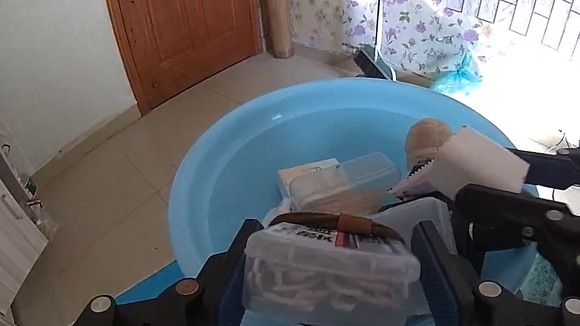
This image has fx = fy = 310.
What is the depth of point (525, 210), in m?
0.11
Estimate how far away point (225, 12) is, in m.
1.58
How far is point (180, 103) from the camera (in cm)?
148.0
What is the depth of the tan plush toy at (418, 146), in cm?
25.3
